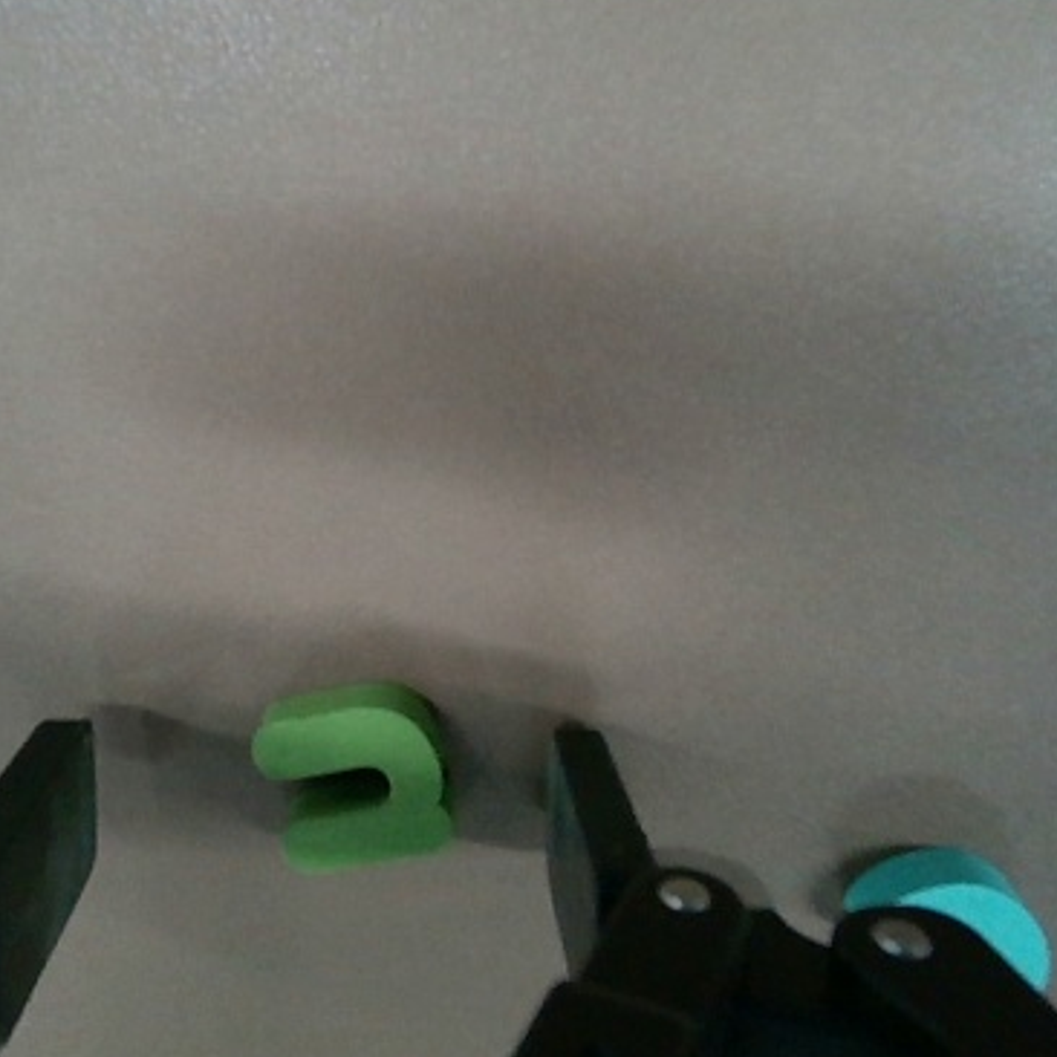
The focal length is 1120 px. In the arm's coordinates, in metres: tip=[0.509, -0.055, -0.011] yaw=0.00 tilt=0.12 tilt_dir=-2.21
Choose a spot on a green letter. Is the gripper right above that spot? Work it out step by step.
Green letter: pixel (359, 778)
Where the gripper would land: (319, 808)
Offset right in the image ≈ 0.007 m
Offset up in the image ≈ 0.008 m
Image right, in the arm's axes = (cos(yaw), sin(yaw)) = (cos(0.00), sin(0.00)) = (1.000, 0.000)
Image up, in the arm's axes = (-sin(yaw), cos(yaw)) = (0.000, 1.000)
Move = offset right * image right + offset up * image up = 0.007 * (1.000, 0.000) + 0.008 * (0.000, 1.000) = (0.007, 0.008) m
New position = tip + move = (0.509, -0.055) + (0.007, 0.008) = (0.516, -0.047) m
Distance to move = sqrt(0.007^2 + 0.008^2) = 0.011 m
Lined up (within 0.02 m)? 0.011 < 0.02, so yes
